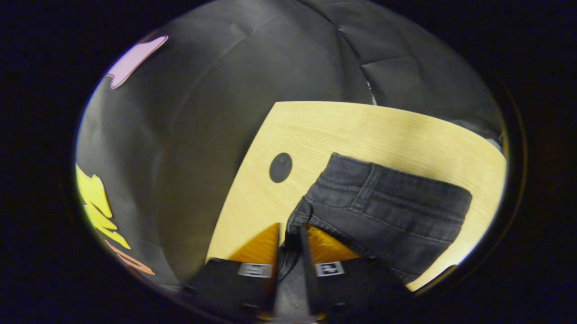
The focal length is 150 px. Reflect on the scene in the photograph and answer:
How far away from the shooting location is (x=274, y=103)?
1.164 feet

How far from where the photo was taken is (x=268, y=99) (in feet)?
1.11

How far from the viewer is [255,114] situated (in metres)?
0.34

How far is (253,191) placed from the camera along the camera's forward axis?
0.29m

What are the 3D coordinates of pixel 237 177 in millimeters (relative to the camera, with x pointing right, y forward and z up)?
(-134, 360, -35)

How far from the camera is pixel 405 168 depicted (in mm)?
118

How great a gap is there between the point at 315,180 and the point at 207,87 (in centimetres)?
30.2

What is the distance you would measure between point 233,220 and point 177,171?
7.37 inches

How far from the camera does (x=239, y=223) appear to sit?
292mm

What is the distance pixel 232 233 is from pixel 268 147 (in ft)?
0.82

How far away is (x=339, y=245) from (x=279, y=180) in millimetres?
172

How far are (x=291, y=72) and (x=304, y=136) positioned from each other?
0.24 m

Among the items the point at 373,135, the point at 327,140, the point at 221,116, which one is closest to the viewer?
the point at 373,135

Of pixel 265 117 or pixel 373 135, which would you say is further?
pixel 265 117

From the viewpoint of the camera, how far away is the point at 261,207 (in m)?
0.26

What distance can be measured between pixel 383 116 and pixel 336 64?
332 millimetres

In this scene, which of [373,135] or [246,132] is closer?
[373,135]

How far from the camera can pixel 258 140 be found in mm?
346

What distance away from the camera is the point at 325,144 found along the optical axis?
20.5 centimetres

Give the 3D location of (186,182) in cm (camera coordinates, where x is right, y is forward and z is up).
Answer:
(-23.9, 27.7, -4.5)

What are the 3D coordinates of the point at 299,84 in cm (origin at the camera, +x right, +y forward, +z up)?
(3.0, 34.3, 25.5)

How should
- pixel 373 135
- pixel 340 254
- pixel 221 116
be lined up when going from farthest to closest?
pixel 221 116, pixel 373 135, pixel 340 254

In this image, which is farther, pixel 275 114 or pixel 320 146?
pixel 275 114
